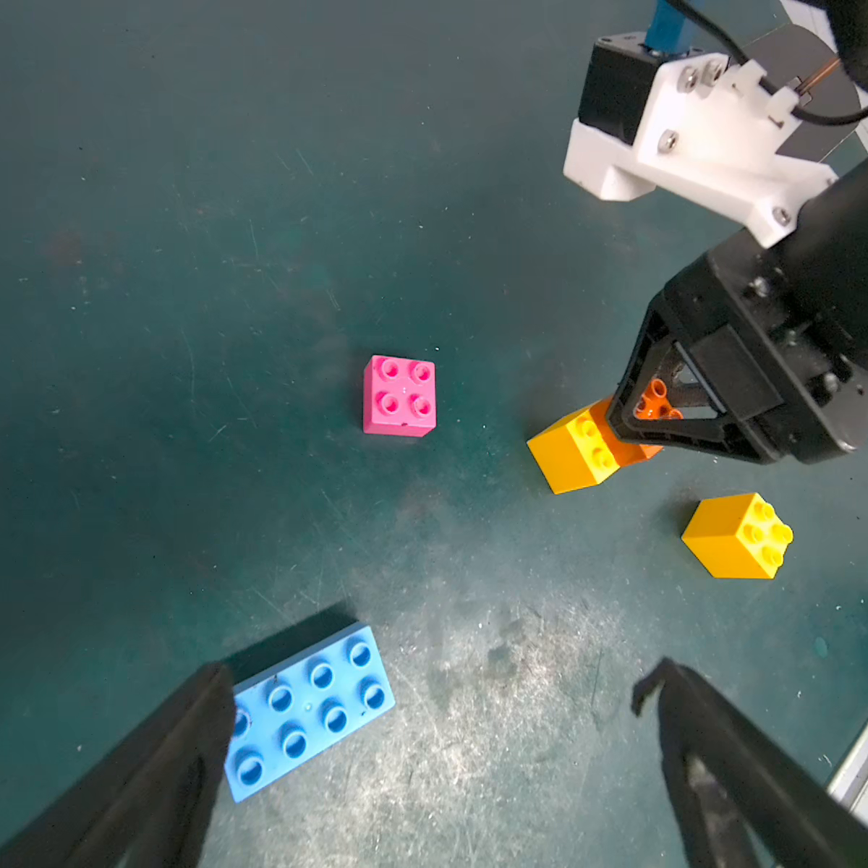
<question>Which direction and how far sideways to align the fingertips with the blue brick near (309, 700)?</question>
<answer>left 5.1 cm</answer>
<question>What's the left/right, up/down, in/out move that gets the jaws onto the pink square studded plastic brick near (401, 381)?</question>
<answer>left 2.1 cm; up 0.1 cm; forward 14.9 cm</answer>
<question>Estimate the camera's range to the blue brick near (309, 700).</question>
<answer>18.3 cm</answer>
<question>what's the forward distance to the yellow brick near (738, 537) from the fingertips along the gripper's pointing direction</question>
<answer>14.3 cm</answer>
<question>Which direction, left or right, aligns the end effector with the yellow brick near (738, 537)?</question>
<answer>right</answer>
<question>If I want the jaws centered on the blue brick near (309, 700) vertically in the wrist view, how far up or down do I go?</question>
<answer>down 8.1 cm</answer>
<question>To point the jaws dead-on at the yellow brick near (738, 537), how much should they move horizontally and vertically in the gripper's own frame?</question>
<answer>right 15.6 cm; down 8.0 cm</answer>
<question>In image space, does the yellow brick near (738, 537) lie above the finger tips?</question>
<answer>yes</answer>
